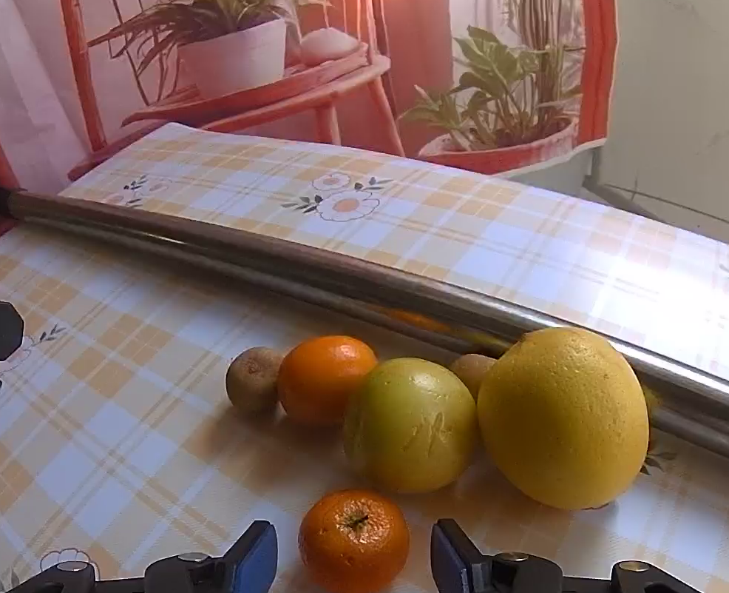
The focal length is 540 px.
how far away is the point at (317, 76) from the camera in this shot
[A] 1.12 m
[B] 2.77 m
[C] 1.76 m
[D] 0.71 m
[D]
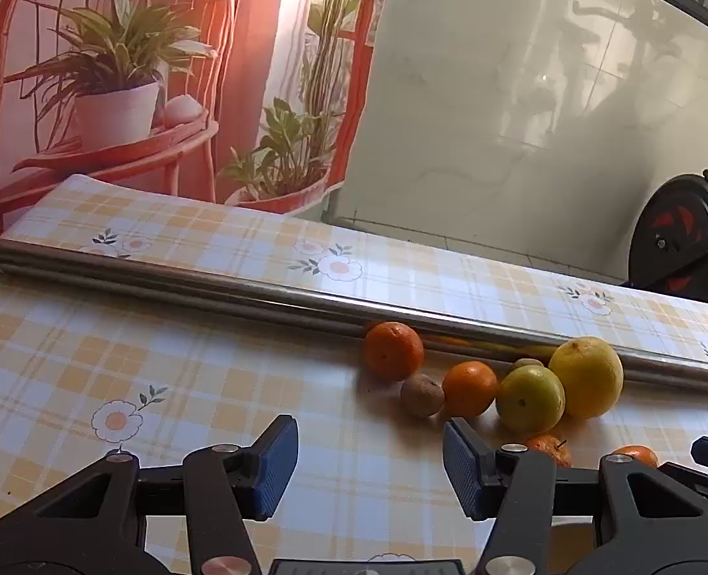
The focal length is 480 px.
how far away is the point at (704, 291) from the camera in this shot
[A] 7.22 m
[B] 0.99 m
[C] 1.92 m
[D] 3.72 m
[B]
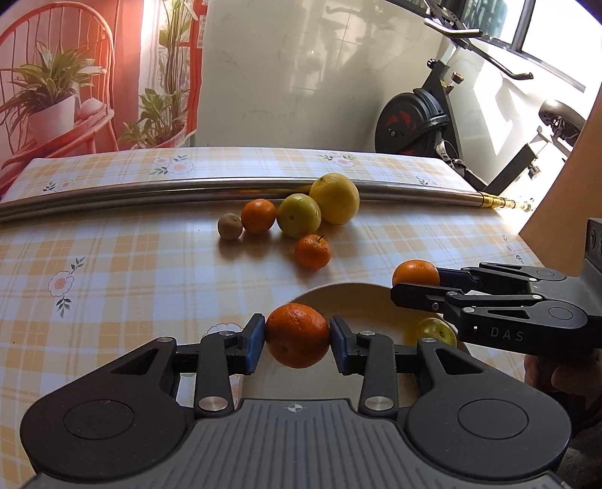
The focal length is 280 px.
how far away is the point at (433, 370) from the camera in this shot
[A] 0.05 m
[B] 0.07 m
[B]
